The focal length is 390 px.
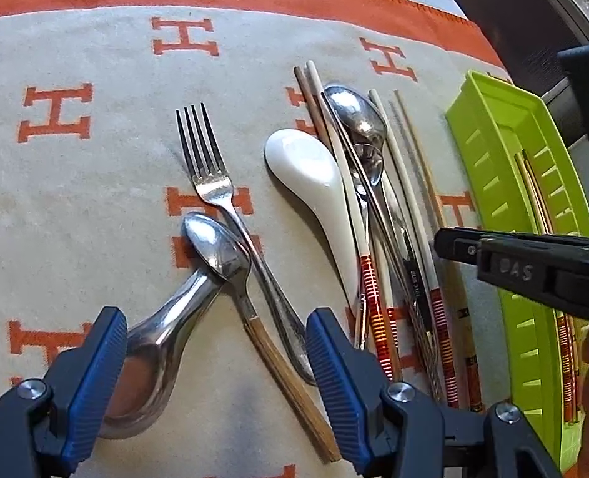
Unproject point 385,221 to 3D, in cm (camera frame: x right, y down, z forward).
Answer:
(5.5, -1.0, 22.7)

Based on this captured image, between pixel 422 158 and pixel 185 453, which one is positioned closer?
pixel 185 453

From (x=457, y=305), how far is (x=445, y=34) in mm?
303

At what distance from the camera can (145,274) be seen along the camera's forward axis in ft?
0.582

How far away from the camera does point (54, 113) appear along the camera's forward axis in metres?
0.188

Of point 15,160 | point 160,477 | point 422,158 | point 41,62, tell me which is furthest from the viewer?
point 422,158

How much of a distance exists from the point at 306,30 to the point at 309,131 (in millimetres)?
107

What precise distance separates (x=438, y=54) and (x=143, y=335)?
0.362 m

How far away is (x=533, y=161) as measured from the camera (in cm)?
31.7

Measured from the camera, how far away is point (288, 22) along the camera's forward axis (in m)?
0.280

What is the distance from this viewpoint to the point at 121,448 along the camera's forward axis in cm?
14.6

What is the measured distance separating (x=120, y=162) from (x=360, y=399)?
17.5 cm

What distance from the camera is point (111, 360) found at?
0.304 feet

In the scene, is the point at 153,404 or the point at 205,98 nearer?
the point at 153,404

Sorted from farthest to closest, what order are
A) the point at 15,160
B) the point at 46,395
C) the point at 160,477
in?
the point at 15,160, the point at 160,477, the point at 46,395

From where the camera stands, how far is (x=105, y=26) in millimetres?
223

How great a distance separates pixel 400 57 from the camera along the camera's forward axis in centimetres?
31.2

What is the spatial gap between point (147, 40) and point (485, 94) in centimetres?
27.7

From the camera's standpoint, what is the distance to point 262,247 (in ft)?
0.670

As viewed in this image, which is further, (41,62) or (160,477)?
(41,62)

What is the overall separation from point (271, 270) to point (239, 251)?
2.1 centimetres

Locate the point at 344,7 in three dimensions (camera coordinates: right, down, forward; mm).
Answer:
(58, -216, 316)

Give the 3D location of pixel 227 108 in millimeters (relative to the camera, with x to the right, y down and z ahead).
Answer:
(-40, -82, 228)
